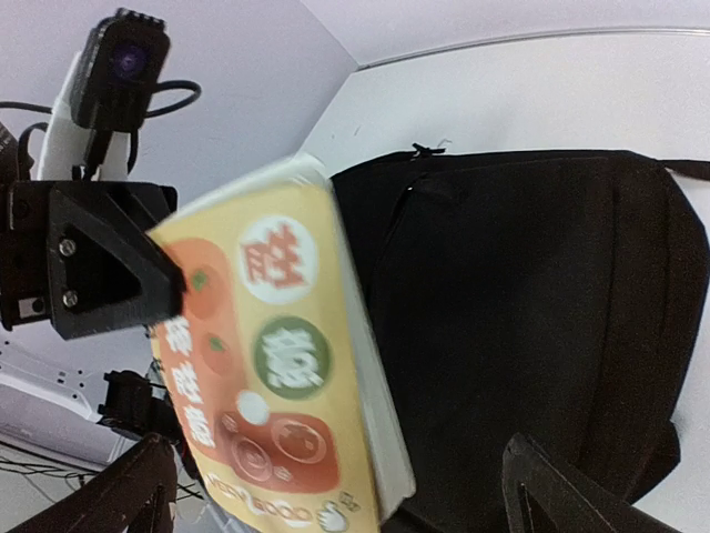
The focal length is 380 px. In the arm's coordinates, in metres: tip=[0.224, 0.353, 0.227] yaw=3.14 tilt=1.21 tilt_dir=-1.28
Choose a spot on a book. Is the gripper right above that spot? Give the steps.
Book: pixel (279, 378)
Where the gripper would land: (355, 458)
Gap right in the picture ≈ -0.002 m
Gap up in the picture ≈ 0.017 m
Picture right, in the arm's axes = (cos(yaw), sin(yaw)) = (cos(3.14), sin(3.14)) = (-1.000, 0.002)
Picture up, in the arm's axes = (-sin(yaw), cos(yaw)) = (-0.002, -1.000)
Move = gap right · picture right + gap up · picture up = -0.002 · (-1.000, 0.002) + 0.017 · (-0.002, -1.000) = (0.002, -0.017) m
New position = tip + move = (0.224, 0.353) + (0.002, -0.017) = (0.226, 0.336) m
Distance to move = √(0.002² + (-0.017)²) = 0.017 m
Lined up (within 0.02 m)? 0.017 < 0.02, so yes
